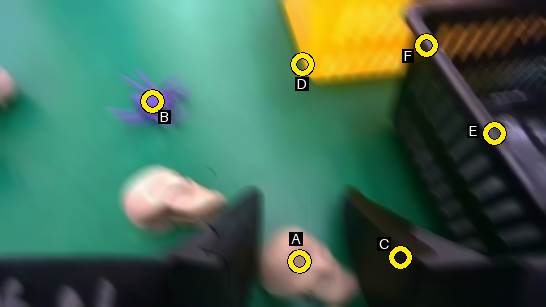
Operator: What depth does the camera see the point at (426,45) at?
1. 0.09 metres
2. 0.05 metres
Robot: 1. 0.09 metres
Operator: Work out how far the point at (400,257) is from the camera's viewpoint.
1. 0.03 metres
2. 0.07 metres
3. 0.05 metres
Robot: 2. 0.07 metres
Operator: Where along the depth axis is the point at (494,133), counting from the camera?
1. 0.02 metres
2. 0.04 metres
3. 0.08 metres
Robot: 3. 0.08 metres
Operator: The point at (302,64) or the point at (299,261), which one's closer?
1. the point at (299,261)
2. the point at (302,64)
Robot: 1. the point at (299,261)
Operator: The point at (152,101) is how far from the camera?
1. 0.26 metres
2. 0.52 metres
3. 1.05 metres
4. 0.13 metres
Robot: 4. 0.13 metres
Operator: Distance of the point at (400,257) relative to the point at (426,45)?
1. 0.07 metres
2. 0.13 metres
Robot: 1. 0.07 metres
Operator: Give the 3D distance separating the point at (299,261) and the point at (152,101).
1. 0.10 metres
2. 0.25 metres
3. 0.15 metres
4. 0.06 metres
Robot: 1. 0.10 metres
